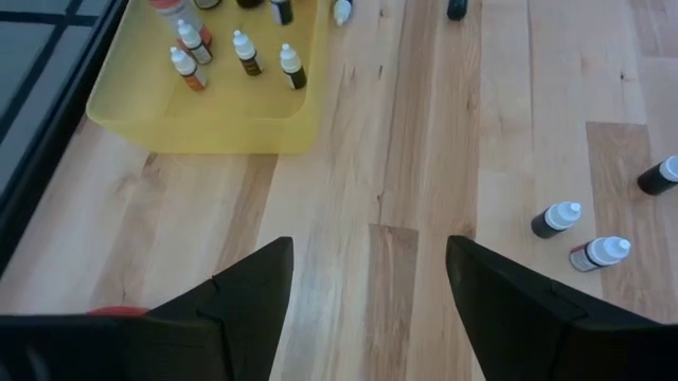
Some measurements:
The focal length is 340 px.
Prompt: Estimate the distance from the fingertips to the yellow tray at <257, 126>.
Response: 190 millimeters.

Prompt: Which way is the small bottle at <601, 253> from the fingertips, left or right, and how far?
Response: 157 millimeters to the right.

Prompt: how much further forward from the fingertips to the small bottle at <601, 253>
Response: 97 millimeters.

Prompt: To aim at the small bottle at <601, 253>, must I shift up or down in what my camera sees?
Response: Down.

